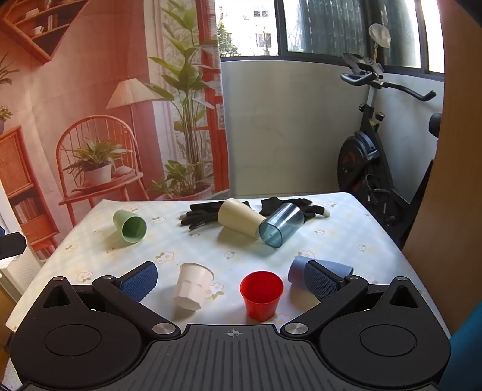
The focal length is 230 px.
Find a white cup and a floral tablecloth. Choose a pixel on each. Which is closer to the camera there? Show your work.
White cup: at (193, 286), depth ~ 34.9 cm
Floral tablecloth: at (229, 241), depth ~ 51.9 cm
Compare the depths: 34.9 < 51.9
Closer: white cup
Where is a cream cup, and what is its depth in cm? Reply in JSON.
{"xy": [238, 217], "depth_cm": 51.4}
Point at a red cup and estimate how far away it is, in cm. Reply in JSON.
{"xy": [261, 294], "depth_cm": 34.5}
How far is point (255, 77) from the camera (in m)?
1.25
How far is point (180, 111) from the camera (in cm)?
102.4
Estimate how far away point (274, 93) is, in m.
1.31
